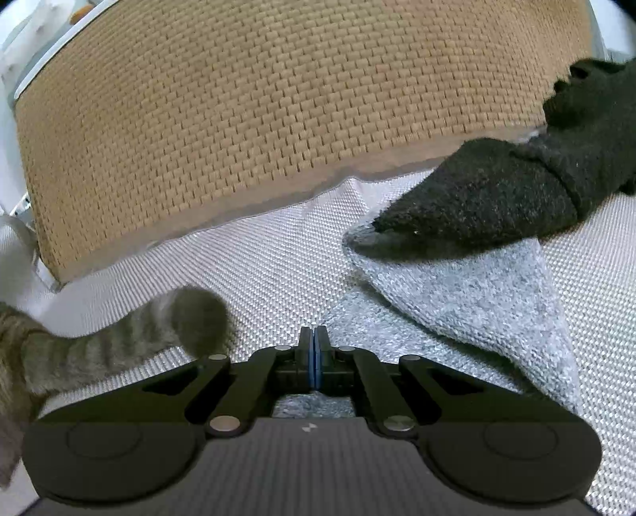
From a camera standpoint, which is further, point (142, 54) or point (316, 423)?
point (142, 54)

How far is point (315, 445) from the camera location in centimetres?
5.8

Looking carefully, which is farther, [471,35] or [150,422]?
[471,35]

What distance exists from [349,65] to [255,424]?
0.386 meters

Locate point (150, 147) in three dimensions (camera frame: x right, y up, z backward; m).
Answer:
(-0.240, 0.175, -0.363)

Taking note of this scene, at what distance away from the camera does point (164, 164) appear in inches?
14.73

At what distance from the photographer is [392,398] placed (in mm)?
75

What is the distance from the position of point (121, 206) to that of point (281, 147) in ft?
0.907

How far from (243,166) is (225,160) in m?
0.028

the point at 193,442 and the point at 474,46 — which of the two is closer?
the point at 193,442

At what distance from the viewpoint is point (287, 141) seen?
35.9 cm

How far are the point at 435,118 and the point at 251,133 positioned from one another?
24.1 cm

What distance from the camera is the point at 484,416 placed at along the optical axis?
0.061 meters

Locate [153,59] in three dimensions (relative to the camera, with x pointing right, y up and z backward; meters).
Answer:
(-0.233, 0.300, -0.303)

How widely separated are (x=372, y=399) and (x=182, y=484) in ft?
0.175

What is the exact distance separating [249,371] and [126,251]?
0.444m

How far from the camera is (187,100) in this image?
336 millimetres

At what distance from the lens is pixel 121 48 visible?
0.285m

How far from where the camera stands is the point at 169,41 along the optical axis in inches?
11.45

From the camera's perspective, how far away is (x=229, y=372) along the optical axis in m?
0.094

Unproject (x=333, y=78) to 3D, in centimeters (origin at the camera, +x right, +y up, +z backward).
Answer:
(2.3, 23.7, -31.8)
